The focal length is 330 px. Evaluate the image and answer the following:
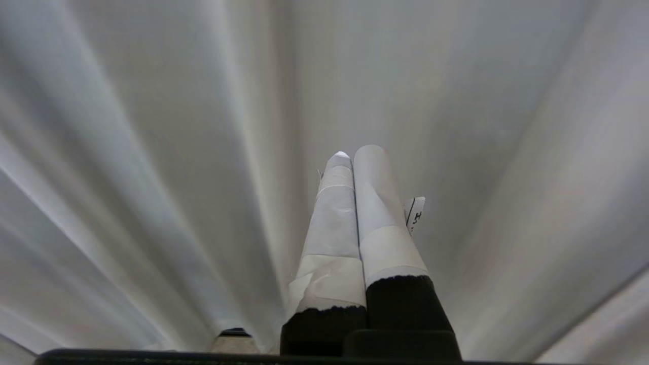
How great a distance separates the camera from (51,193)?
421 millimetres

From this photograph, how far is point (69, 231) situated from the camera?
0.466 metres

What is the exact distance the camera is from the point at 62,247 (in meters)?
0.486

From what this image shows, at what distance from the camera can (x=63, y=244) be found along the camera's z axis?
1.586 ft

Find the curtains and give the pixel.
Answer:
[481, 127]
